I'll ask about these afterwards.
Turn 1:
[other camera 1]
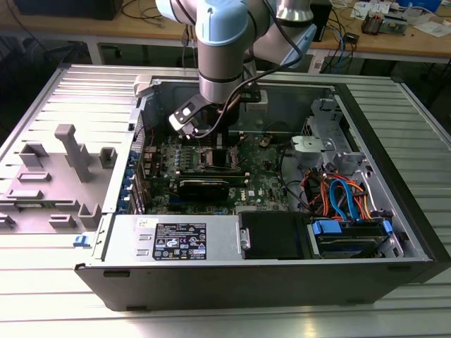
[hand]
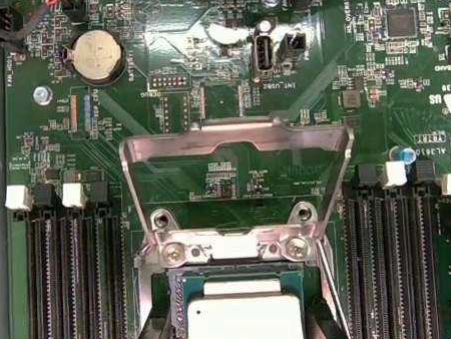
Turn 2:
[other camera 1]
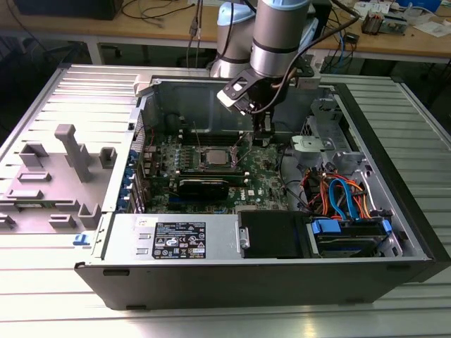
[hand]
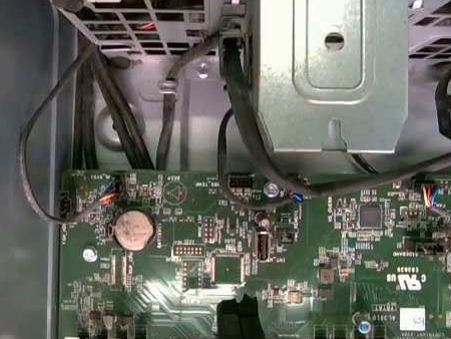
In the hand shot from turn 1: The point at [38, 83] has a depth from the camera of 16 centimeters.
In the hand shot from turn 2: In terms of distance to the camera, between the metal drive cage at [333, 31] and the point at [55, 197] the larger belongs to the point at [55, 197].
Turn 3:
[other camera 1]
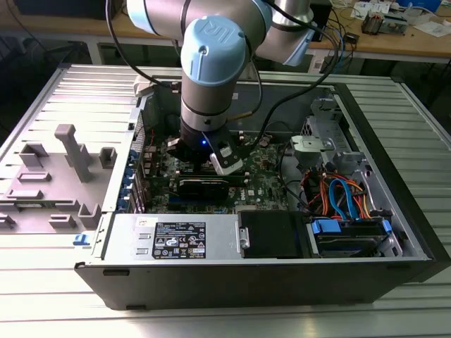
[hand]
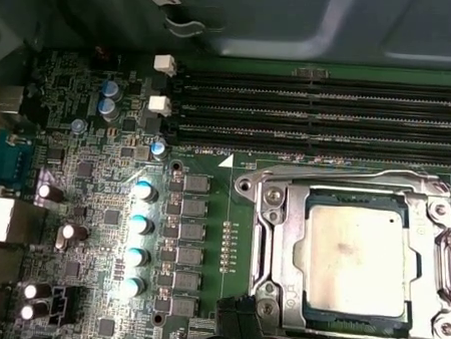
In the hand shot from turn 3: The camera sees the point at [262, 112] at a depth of 19 centimeters.
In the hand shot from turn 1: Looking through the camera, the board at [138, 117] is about 16 centimeters away.
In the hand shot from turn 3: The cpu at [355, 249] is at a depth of 17 centimeters.
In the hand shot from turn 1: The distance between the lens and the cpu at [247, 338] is 15 centimeters.
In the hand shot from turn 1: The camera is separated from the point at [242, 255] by 15 centimeters.
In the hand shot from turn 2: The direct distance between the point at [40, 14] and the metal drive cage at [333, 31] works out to 14 centimeters.
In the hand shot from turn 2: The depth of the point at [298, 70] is 13 centimeters.
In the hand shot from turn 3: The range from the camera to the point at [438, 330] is 16 centimeters.
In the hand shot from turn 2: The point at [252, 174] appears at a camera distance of 21 centimeters.
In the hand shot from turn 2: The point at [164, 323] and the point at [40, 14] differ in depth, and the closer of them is the point at [40, 14].
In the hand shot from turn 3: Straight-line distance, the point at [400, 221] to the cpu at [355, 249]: 2 centimeters.
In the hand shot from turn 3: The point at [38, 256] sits 18 centimeters from the camera.
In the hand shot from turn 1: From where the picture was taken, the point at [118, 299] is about 15 centimeters away.
